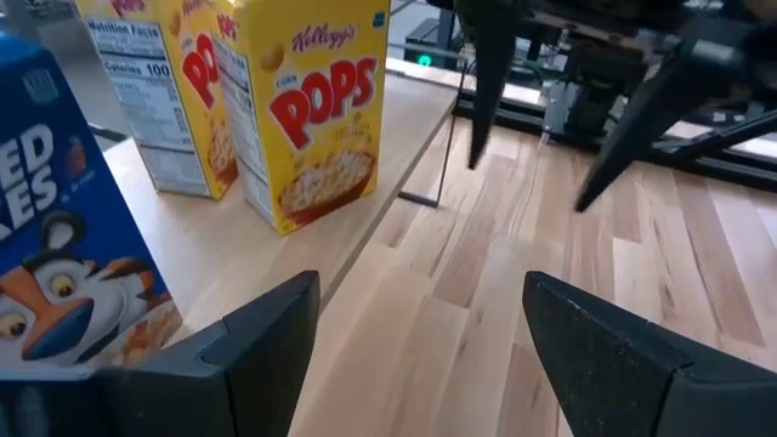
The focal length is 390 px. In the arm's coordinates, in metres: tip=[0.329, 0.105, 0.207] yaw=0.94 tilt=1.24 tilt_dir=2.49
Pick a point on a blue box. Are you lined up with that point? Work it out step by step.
Blue box: at (61, 267)
Where the gripper would land, going straight down: below the image
Error right in the image ≈ -0.107 m
Error up in the image ≈ 0.007 m
Image right, in the arm's axes = (cos(yaw), sin(yaw)) = (cos(0.94), sin(0.94)) = (0.590, 0.808)
Image up, in the arm's axes = (-sin(yaw), cos(yaw)) = (-0.808, 0.590)
Move = error right * image right + error up * image up = -0.107 * (0.590, 0.808) + 0.007 * (-0.808, 0.590) = (-0.069, -0.082) m
Target = tip + move = (0.329, 0.105) + (-0.069, -0.082) = (0.260, 0.023) m
Distance to move = sqrt((-0.069)^2 + (-0.082)^2) = 0.107 m
Lined up (within 0.02 m)? 0.107 >= 0.02, so no
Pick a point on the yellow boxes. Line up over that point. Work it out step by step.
Yellow boxes: at (308, 115)
Where the gripper would land, going straight down: below the image
Error right in the image ≈ -0.049 m
Error up in the image ≈ 0.105 m
Image right, in the arm's axes = (cos(yaw), sin(yaw)) = (cos(0.94), sin(0.94)) = (0.590, 0.808)
Image up, in the arm's axes = (-sin(yaw), cos(yaw)) = (-0.808, 0.590)
Move = error right * image right + error up * image up = -0.049 * (0.590, 0.808) + 0.105 * (-0.808, 0.590) = (-0.114, 0.022) m
Target = tip + move = (0.329, 0.105) + (-0.114, 0.022) = (0.215, 0.127) m
Distance to move = sqrt((-0.114)^2 + 0.022^2) = 0.116 m
Lined up before the move (within 0.02 m)? 0.116 >= 0.02, so no
